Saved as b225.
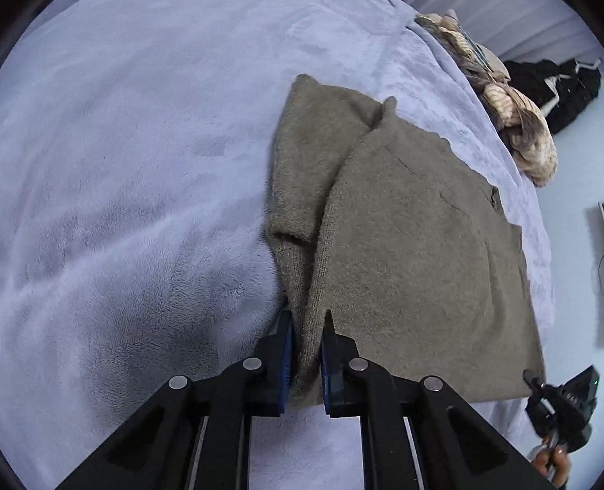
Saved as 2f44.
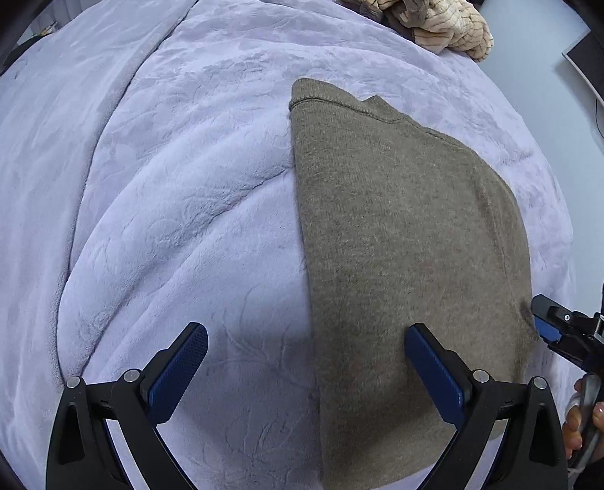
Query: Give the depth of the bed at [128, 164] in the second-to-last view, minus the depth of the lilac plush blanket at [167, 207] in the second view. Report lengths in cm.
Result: -2.6 cm
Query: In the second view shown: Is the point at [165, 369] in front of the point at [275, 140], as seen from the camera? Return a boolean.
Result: true
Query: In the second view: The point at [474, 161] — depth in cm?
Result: 17.0 cm
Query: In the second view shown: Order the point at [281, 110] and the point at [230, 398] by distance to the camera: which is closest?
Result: the point at [230, 398]
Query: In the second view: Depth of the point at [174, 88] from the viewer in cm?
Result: 16.1 cm
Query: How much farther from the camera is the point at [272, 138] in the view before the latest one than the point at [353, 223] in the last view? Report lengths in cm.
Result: 2.8 cm
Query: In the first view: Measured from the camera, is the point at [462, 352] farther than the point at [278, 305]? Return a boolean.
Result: true
